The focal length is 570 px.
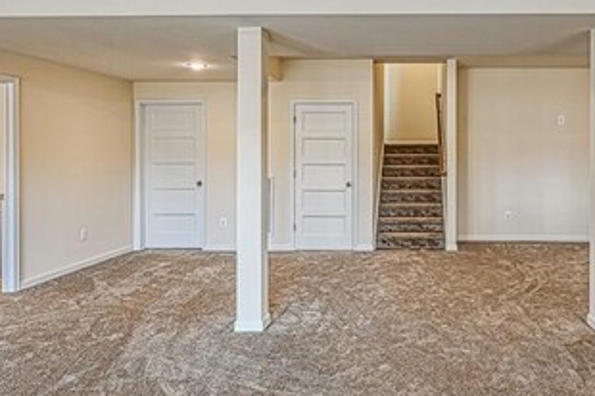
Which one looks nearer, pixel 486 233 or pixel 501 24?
pixel 501 24

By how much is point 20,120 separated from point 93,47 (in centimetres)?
119

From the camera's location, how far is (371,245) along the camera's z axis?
7.30 m

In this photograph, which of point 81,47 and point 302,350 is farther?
point 81,47

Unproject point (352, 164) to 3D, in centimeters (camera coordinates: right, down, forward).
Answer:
(73, -44, 735)

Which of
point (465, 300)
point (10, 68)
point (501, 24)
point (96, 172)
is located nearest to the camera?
point (501, 24)

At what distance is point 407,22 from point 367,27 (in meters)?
0.33

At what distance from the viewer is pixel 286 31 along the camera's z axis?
4.23m

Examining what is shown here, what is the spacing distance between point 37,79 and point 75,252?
1.90 m

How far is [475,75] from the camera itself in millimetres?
7628

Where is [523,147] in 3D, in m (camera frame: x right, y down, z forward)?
(3.16, -0.71, 7.55)

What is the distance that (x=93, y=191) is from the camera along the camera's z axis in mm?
7139

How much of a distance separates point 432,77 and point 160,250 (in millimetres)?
5708

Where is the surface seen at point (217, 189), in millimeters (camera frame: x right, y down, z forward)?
(-993, -138, 7968)

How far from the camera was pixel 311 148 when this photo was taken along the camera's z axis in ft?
24.5

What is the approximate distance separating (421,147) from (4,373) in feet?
22.2

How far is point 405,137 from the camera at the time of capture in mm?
10589

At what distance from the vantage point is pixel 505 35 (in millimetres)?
4047

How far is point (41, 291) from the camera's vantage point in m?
5.89

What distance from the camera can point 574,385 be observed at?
2.94 meters

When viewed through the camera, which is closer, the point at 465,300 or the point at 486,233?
the point at 465,300

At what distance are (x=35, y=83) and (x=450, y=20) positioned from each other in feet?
13.9

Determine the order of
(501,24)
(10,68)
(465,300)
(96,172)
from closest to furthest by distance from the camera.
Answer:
(501,24) → (465,300) → (10,68) → (96,172)
